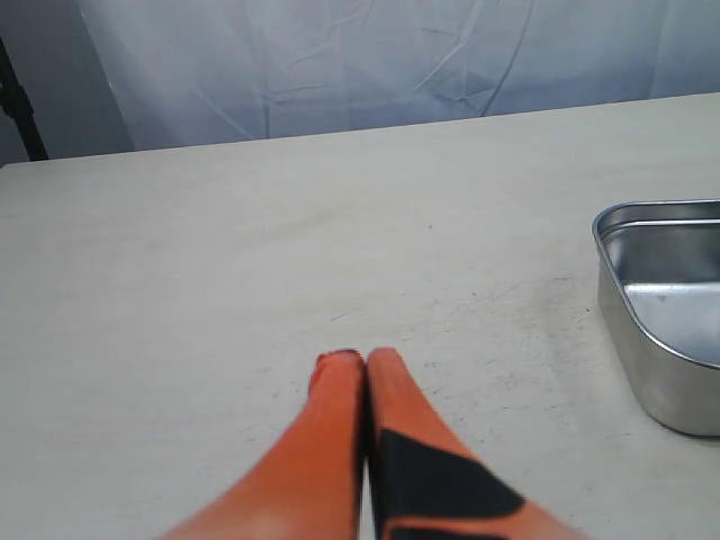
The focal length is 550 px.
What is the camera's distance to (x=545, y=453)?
0.29m

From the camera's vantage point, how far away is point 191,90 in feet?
2.21

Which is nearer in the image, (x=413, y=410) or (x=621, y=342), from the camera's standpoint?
(x=413, y=410)

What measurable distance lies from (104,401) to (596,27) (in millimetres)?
632

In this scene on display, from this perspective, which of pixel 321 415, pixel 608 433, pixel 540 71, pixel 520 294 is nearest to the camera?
pixel 321 415

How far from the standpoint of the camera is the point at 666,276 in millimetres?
384

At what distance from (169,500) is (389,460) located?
0.26 m

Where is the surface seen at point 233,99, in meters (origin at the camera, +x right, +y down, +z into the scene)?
(-0.154, -0.178, 0.681)

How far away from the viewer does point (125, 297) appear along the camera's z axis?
1.416 feet

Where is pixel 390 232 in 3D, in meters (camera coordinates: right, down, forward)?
(0.027, -0.011, 0.474)

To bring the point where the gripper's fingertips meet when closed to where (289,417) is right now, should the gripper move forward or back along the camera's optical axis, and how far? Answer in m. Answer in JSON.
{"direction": "forward", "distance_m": 0.203}

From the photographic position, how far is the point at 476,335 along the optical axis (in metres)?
0.36

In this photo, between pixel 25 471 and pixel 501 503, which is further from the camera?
pixel 25 471

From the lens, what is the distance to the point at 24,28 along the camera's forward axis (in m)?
0.63

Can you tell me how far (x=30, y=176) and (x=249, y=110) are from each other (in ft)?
0.85

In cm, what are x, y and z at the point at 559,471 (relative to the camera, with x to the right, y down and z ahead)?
(10.1, 11.4, 28.1)

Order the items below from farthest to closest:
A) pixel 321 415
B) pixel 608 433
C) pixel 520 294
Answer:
pixel 520 294 → pixel 608 433 → pixel 321 415

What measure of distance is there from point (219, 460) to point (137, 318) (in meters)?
0.15

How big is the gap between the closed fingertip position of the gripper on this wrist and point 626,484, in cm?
21.7

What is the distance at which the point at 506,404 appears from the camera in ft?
1.04

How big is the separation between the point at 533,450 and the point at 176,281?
29.2cm

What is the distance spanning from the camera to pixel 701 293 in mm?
377

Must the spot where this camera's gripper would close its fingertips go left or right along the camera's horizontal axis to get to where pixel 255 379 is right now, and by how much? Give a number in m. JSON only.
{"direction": "left", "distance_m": 0.067}

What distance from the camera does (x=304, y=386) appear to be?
34.2 centimetres

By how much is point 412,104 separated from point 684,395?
1.636ft

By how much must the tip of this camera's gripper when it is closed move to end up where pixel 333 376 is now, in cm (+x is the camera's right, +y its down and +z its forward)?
(-0.6, -0.8, -1.9)

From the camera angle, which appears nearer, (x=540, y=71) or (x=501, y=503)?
(x=501, y=503)
